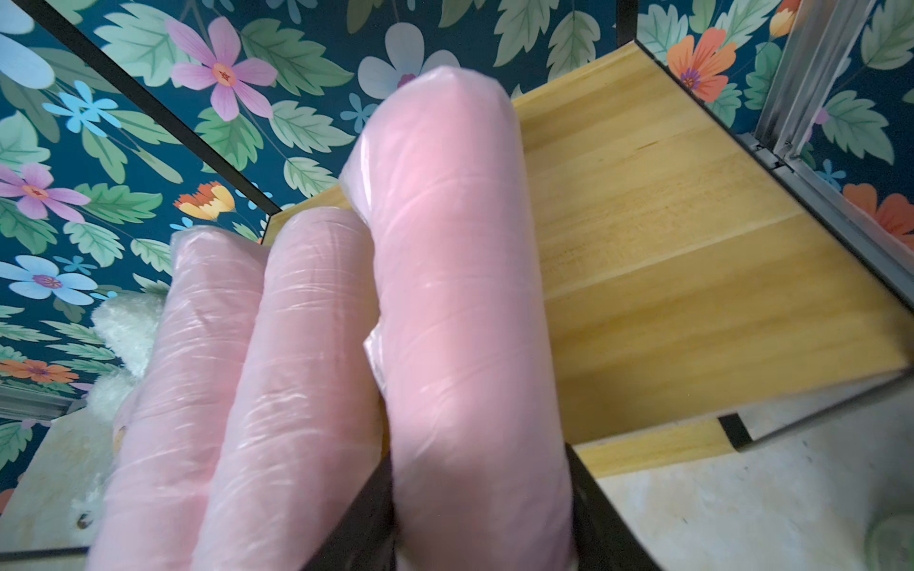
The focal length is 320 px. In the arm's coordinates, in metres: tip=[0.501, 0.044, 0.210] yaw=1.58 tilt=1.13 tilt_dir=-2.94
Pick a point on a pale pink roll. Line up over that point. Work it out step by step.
Pale pink roll: pixel (157, 492)
Spot straight below the gripper: (488, 462)
Offset right in the picture ≈ -0.109 m
Offset up in the picture ≈ -0.006 m
Picture right, in the arm's axes = (cos(yaw), sin(yaw)) = (cos(1.58), sin(1.58)) = (-0.009, 1.000)
Picture up, in the arm's axes = (-sin(yaw), cos(yaw)) = (-1.000, -0.009)
Move = offset right × picture right + offset up × picture up = -0.109 × (-0.009, 1.000) + (-0.006) × (-1.000, -0.009) = (0.007, -0.109) m
Target = tip + move = (0.501, 0.044) + (0.007, -0.109) = (0.508, -0.065) m
Length of the move = √(0.007² + (-0.109)²) = 0.109 m
Lined up before the move (within 0.02 m)? 0.109 ≥ 0.02, so no
